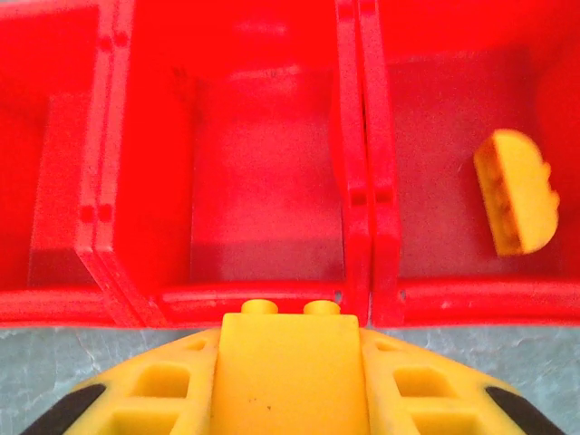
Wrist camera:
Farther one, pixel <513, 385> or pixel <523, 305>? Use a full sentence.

Out of pixel <513, 385> and pixel <523, 305>, the one further from the camera is pixel <513, 385>.

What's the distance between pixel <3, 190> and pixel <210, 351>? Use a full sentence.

Measured in 3D, the distance from pixel <3, 190> to pixel <210, 351> is 24.7 centimetres.

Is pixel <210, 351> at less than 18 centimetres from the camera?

Yes.

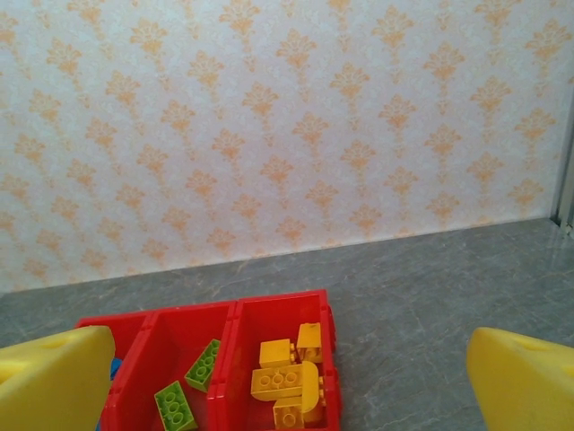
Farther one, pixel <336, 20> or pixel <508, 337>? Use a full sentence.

Out of pixel <336, 20> and pixel <508, 337>, the one further from the camera is pixel <336, 20>.

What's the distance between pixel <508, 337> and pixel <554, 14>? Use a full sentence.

Measured in 3D, the distance from pixel <508, 337> to pixel <554, 14> is 59.8 centimetres.

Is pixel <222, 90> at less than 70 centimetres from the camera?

Yes.

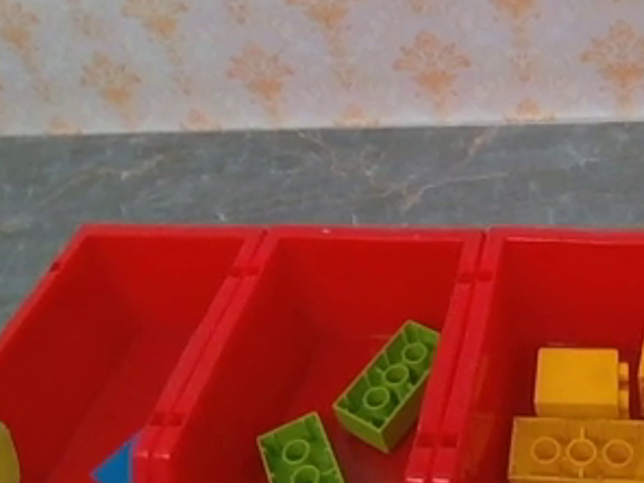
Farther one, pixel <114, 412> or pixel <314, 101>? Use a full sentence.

Out of pixel <114, 412> and pixel <314, 101>, the one further from the camera is pixel <314, 101>.

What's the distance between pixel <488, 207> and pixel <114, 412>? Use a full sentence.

Measured in 3D, the distance from pixel <488, 207> to pixel <114, 412> is 25.5 centimetres.

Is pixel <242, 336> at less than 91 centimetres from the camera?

Yes.

